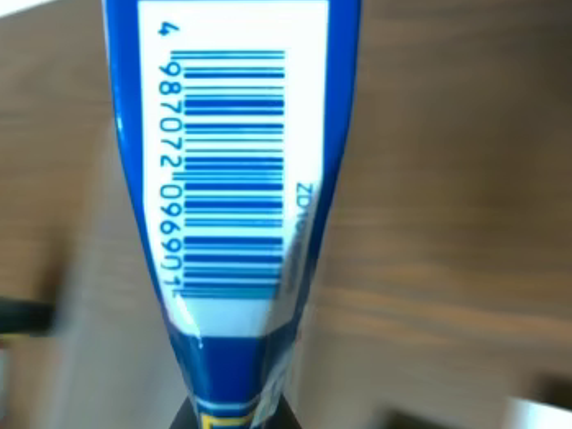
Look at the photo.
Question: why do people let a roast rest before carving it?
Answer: resting helps the meat hold on to its juices when you slice it.

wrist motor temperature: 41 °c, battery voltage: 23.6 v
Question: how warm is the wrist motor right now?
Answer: 41 °c

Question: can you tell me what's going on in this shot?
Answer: a shiny blue and white package is held up close to the camera with its barcode showing. behind it is a blurry brown surface that looks like wood, with a dark object at the left edge and something white in the bottom right corner. dark tips, probably the gripper's, poke in at the bottom.

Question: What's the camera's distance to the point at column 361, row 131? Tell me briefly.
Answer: 39.6 centimetres from the camera.

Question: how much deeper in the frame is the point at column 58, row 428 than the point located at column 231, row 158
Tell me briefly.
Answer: About 36.5 centimetres further away.

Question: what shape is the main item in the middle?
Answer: it's long and gets narrower toward the bottom of the picture.

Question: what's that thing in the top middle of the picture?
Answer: a blue and white package with a barcode

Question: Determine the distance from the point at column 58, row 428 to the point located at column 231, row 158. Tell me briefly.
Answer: About 45.5 centimetres.

